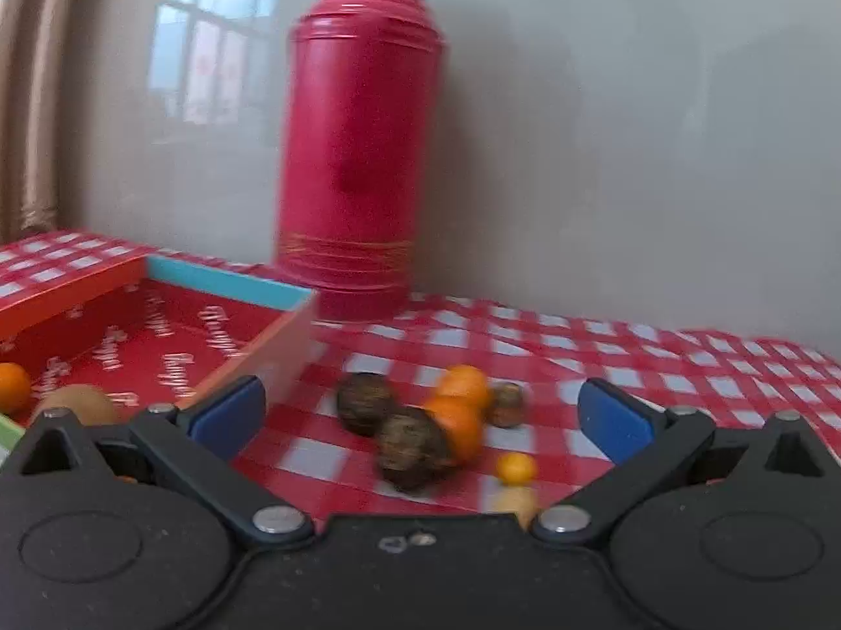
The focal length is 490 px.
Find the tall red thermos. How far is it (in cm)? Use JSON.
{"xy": [358, 151], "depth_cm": 38.8}
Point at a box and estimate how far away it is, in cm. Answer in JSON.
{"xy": [228, 281], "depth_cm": 35.8}
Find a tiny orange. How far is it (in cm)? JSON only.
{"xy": [514, 467], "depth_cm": 24.0}
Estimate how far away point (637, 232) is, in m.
0.530
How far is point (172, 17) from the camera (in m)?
0.551
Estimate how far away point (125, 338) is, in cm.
32.9
